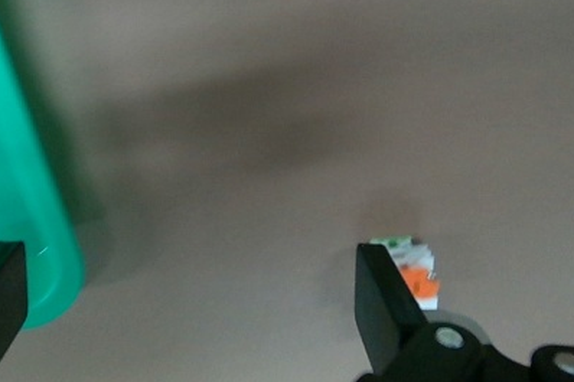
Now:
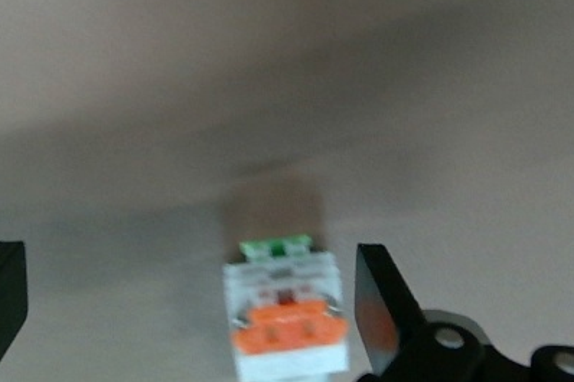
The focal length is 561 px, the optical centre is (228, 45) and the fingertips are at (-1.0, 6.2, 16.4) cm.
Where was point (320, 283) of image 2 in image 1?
[423, 260]
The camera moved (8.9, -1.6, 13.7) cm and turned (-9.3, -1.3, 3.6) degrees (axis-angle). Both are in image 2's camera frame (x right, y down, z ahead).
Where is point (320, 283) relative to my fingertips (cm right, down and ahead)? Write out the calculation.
In image 1: (423, 260)
Lens distortion: small
Without the rotation = (423, 260) rotated by (9.3, 1.3, -3.6) degrees = (438, 150)
Parallax in y = 150 - 283 = -133 px
Pixels from centre = 150 - 45 = 105 px
Depth = (focal length * move down - pixels from centre * move ahead) / parallax = (561 * (-1.6) - 105 * 13.7) / (-133) = (-897.6 - 1438.5) / (-133) = -2336.1 / (-133) = 17.6 cm
Right of the camera = (x - centre x) * depth / focal length = (320 - 228) * 17.6 / 561 = 2.9 cm
Down from the camera = (y - centre y) * depth / focal length = (283 - 45) * 17.6 / 561 = 7.5 cm
From the fingertips = (right, down, depth) - fingertips = (2.9, 7.5, 17.6) - (-1.0, 6.2, 16.4) = (3.9, 1.3, 1.2) cm
Would closing now pinch that exact spot? maybe
